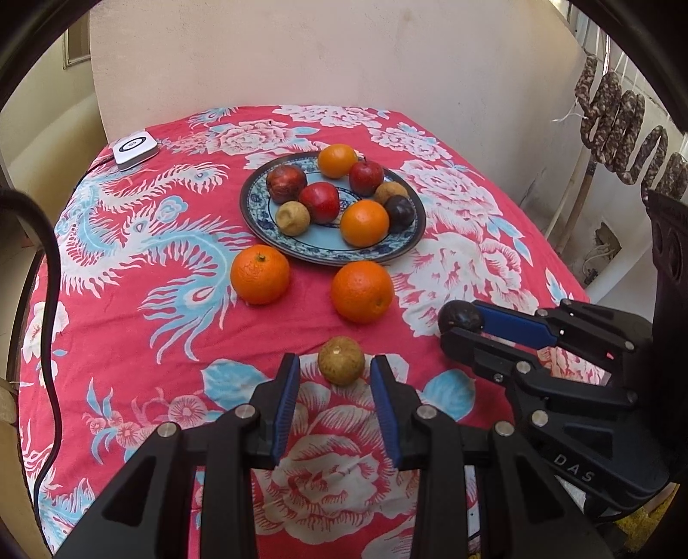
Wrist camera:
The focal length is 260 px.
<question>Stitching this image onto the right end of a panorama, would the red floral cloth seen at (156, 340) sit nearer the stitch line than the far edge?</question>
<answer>yes</answer>
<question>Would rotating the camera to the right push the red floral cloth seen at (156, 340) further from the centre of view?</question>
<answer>yes</answer>
